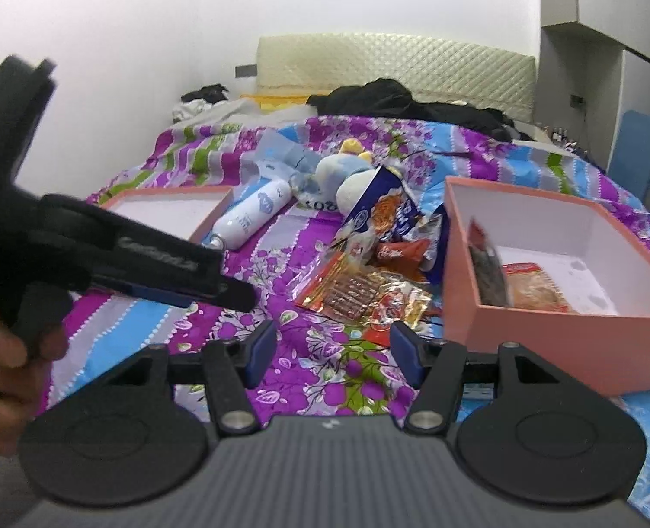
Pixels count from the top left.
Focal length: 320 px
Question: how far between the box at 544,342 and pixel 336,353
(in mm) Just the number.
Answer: 197

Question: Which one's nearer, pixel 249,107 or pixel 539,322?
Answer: pixel 539,322

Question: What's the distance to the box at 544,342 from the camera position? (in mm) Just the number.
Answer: 218

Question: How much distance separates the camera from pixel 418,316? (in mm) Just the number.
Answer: 370

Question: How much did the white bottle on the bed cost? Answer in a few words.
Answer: Can't tell from the photo.

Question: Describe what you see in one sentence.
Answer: My black gripper faces a bed with a colorful floral and striped sheet, on which lie snack packets, a white bottle, a plush toy and an open pinkish-orange box with packets inside, while a hand holds a black device on the left.

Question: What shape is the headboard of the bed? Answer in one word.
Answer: Rectangular

